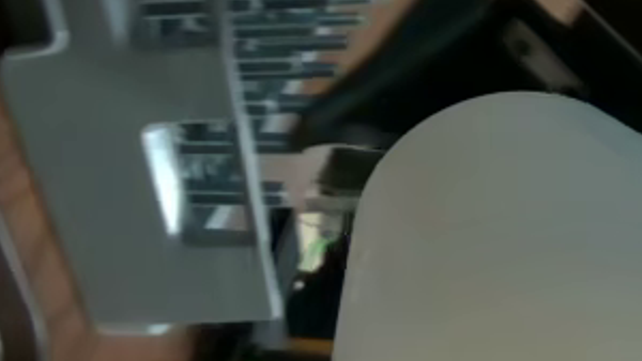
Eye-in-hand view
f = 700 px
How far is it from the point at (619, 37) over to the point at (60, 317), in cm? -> They're about 27.2 centimetres apart.
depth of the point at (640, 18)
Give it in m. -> It's roughly 0.198 metres from the lens.
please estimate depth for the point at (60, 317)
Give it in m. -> Looks like 0.334 metres.
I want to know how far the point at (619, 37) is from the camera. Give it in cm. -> 21.0 centimetres.
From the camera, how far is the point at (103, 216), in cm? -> Depth: 31.6 centimetres.
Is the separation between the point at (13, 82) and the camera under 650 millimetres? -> yes
